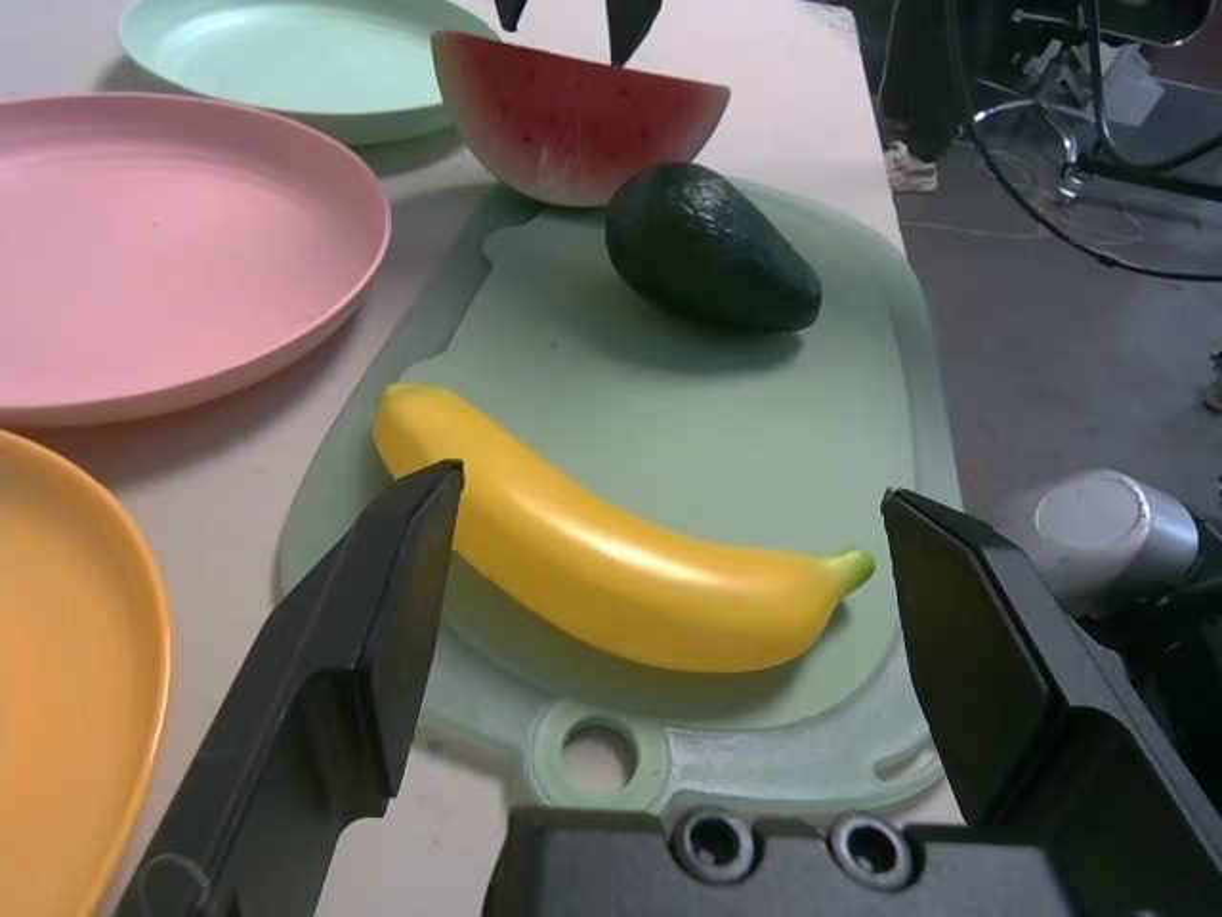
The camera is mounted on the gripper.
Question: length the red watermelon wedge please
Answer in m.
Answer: About 0.109m

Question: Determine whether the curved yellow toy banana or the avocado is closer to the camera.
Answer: The curved yellow toy banana

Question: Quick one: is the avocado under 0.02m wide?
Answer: No

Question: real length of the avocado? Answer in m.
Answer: About 0.084m

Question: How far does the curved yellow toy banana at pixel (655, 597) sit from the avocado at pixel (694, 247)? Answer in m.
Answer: About 0.153m

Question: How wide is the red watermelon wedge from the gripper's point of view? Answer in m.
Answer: About 0.063m

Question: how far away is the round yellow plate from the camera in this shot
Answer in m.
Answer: About 0.183m

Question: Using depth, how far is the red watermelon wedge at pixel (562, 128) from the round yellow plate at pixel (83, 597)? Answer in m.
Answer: About 0.241m

